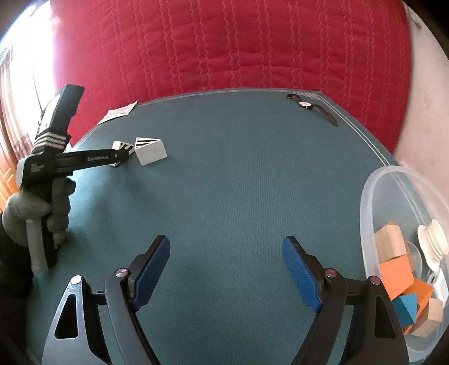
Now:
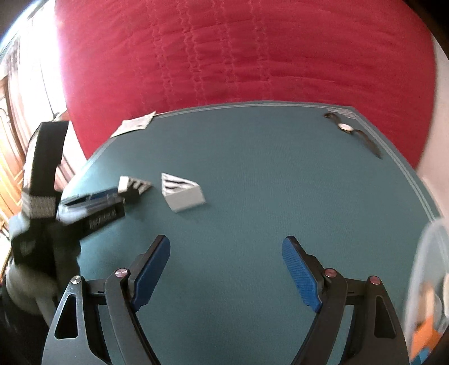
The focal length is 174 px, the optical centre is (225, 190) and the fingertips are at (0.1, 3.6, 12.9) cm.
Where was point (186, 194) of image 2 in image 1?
[151, 148]
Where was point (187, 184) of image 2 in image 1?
[153, 140]
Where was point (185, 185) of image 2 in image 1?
[151, 141]
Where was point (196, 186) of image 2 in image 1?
[159, 140]
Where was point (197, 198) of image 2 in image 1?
[161, 152]
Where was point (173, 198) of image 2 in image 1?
[141, 151]
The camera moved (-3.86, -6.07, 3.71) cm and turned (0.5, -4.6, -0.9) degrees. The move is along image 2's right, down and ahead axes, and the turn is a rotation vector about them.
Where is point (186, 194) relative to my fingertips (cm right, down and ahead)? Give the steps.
In image 1: (151, 148)
Lens distortion: too large to triangulate
Estimated depth ≈ 18.9 cm
Right of the camera ≈ -4.4 cm
Down from the camera ≈ 0.4 cm
Offset = (right, down, depth) − fingertips = (-4.4, 0.4, 18.9) − (0.1, 3.6, 12.9) = (-4.5, -3.2, 6.0) cm
Between the fingers? no
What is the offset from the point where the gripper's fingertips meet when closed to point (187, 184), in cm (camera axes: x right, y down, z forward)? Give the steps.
In image 1: (153, 140)
Lens distortion: too large to triangulate
Estimated depth ≈ 18.7 cm
Right of the camera = (x − centre x) × depth ÷ focal length = (187 − 225) × 18.7 ÷ 174 = -4.1 cm
Down from the camera = (y − centre y) × depth ÷ focal length = (184 − 190) × 18.7 ÷ 174 = -0.6 cm
Offset = (right, down, depth) − fingertips = (-4.1, -0.6, 18.7) − (0.1, 3.6, 12.9) = (-4.2, -4.2, 5.8) cm
Between the fingers? no
